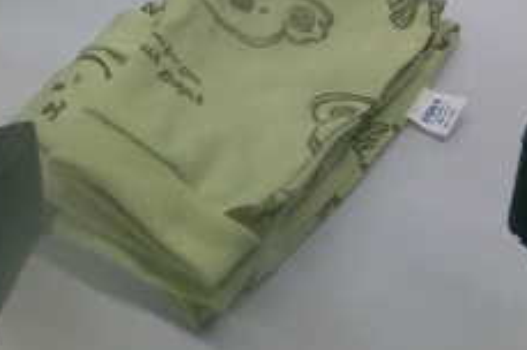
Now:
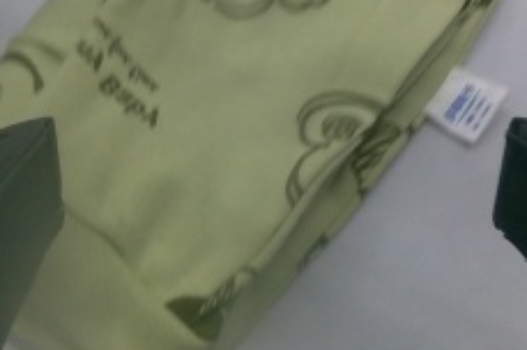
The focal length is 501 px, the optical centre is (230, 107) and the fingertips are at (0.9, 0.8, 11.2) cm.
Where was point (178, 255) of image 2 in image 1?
[227, 184]
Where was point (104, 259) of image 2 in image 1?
[172, 181]
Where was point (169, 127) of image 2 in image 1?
[211, 107]
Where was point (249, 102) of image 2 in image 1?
[271, 96]
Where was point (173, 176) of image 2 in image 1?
[219, 135]
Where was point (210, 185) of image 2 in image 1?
[248, 143]
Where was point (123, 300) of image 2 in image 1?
[188, 209]
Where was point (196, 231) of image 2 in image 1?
[241, 169]
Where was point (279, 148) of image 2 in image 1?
[298, 123]
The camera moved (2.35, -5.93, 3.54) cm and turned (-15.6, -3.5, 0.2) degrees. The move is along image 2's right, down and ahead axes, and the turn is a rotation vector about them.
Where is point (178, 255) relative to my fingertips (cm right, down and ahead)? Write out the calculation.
Same point in image 1: (227, 184)
Lens distortion: small
With the camera's turn undone = (227, 184) rotated by (15.6, 3.5, -0.2) degrees = (258, 47)
Disparity in y = 47 - 255 = -208 px
Pixels from centre = 47 - 107 = -60 px
Depth = (focal length · move down - pixels from centre · move ahead) / disparity = (501 · (-5.93) - (-60) · 3.54) / (-208) = (-2970.93 - (-212.4)) / (-208) = -2758.53 / (-208) = 13.3 cm
Right of the camera = (x - centre x) · depth / focal length = (178 - 230) · 13.3 / 501 = -1.4 cm
Down from the camera = (y - centre y) · depth / focal length = (255 - 107) · 13.3 / 501 = 3.9 cm
Offset = (right, down, depth) - fingertips = (-1.4, 3.9, 13.3) - (0.9, 0.8, 11.2) = (-2.3, 3.1, 2.1) cm
Would the fingertips close on that exact spot? no
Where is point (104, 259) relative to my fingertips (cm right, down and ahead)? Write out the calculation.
Same point in image 1: (172, 181)
Lens distortion: small
With the camera's turn undone = (172, 181) rotated by (15.6, 3.5, -0.2) degrees = (203, 44)
Disparity in y = 44 - 259 = -215 px
Pixels from centre = 44 - 107 = -63 px
Depth = (focal length · move down - pixels from centre · move ahead) / disparity = (501 · (-5.93) - (-63) · 3.54) / (-215) = (-2970.93 - (-223.02)) / (-215) = -2747.91 / (-215) = 12.8 cm
Right of the camera = (x - centre x) · depth / focal length = (104 - 230) · 12.8 / 501 = -3.2 cm
Down from the camera = (y - centre y) · depth / focal length = (259 - 107) · 12.8 / 501 = 3.9 cm
Offset = (right, down, depth) - fingertips = (-3.2, 3.9, 12.8) - (0.9, 0.8, 11.2) = (-4.1, 3.1, 1.6) cm
Would the fingertips close on that exact spot? no
